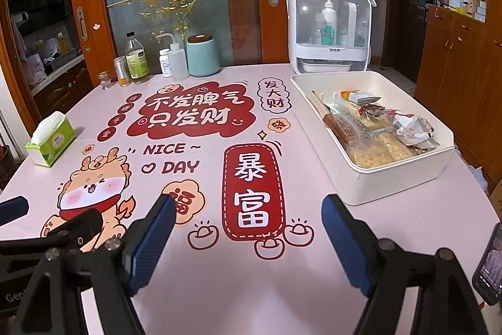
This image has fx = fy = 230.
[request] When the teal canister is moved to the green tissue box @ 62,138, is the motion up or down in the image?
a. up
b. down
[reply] b. down
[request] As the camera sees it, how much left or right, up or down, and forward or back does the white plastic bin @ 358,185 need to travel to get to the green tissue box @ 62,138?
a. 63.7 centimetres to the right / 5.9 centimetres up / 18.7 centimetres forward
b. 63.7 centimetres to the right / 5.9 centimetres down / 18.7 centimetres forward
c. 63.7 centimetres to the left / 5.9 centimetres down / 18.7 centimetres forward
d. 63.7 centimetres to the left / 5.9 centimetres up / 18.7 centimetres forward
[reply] d. 63.7 centimetres to the left / 5.9 centimetres up / 18.7 centimetres forward
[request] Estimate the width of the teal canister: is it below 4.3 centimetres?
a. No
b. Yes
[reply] a. No
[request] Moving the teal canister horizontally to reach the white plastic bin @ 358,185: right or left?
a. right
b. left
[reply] a. right
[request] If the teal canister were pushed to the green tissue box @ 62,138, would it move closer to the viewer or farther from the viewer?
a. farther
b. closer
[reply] b. closer
